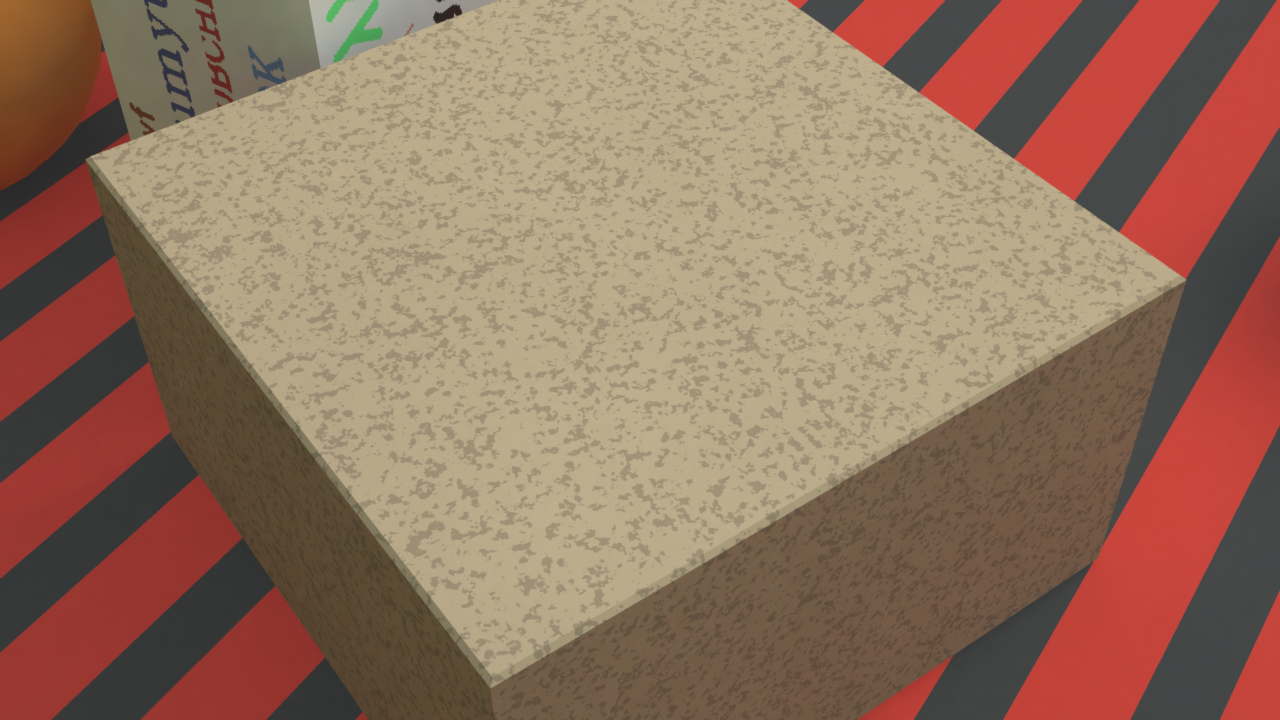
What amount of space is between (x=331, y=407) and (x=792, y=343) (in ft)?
0.23

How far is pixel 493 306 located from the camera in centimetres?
24.6

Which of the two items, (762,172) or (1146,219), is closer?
(762,172)

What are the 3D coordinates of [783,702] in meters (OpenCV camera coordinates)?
(0.023, 0.054, 0.254)

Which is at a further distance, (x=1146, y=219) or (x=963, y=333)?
(x=1146, y=219)

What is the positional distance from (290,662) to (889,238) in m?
0.13

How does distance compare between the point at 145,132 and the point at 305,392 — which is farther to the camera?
the point at 145,132

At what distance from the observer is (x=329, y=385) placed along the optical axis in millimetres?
235

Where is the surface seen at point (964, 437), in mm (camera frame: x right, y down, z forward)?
(48, 11, 237)

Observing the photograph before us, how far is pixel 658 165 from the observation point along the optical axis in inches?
10.65

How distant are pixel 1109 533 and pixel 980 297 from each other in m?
0.08

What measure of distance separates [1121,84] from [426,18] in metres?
0.19

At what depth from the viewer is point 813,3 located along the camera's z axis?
1.429 ft

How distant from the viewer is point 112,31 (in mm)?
327

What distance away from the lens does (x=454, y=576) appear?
210 mm

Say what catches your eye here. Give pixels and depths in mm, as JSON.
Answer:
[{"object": "box", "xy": [634, 361], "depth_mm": 238}]

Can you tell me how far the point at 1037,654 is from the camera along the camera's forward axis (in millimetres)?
287

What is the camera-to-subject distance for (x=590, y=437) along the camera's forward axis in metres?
0.23
